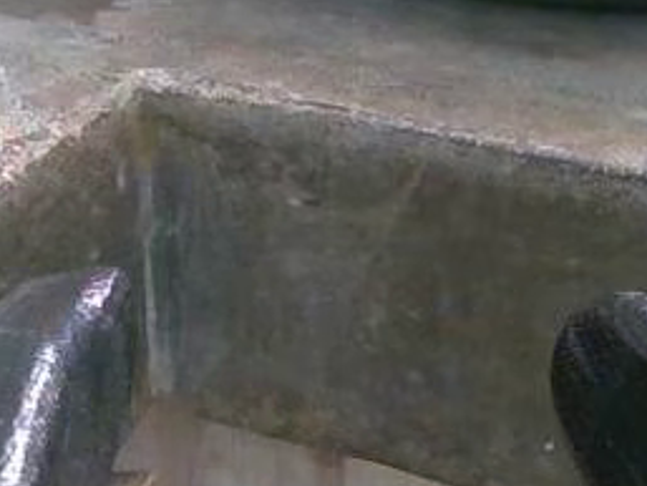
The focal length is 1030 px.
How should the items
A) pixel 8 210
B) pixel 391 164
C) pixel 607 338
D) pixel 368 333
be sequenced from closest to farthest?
pixel 607 338
pixel 8 210
pixel 391 164
pixel 368 333

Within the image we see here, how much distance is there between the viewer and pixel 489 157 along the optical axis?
168mm

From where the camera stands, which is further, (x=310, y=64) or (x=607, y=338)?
(x=310, y=64)

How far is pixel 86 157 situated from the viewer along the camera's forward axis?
0.172 metres

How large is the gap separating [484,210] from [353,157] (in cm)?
2.4

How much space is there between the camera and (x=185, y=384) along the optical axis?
21.9 cm

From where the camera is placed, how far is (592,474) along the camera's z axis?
0.097 metres

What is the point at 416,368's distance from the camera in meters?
0.196

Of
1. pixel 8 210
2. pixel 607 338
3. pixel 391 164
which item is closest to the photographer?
pixel 607 338

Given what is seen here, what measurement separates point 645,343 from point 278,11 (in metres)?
0.149

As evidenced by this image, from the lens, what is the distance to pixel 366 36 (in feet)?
0.683

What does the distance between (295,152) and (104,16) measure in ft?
0.211

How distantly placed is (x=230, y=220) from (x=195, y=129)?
1.9 cm

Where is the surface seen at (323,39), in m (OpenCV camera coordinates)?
(0.000, -0.041, 0.206)

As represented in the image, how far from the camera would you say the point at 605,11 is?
0.225 meters

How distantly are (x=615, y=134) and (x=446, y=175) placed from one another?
0.094 ft

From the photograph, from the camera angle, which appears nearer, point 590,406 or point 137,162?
point 590,406

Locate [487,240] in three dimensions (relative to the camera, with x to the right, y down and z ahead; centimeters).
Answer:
(2.8, 0.0, 17.5)

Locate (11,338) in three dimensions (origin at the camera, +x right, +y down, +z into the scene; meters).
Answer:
(-0.027, 0.008, 0.088)

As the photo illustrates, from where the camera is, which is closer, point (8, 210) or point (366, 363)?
point (8, 210)

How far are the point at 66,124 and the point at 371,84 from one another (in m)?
0.055

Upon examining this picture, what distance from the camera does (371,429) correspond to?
21.0 cm

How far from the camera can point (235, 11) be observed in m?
0.221
